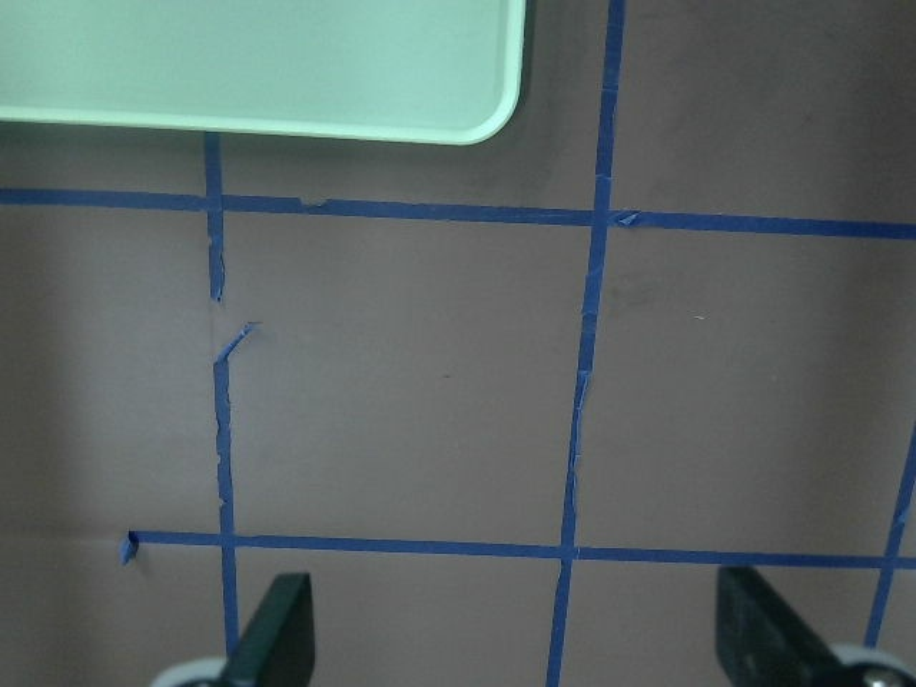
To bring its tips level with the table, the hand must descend 11.4 inches.
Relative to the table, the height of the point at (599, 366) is 0.0 inches.
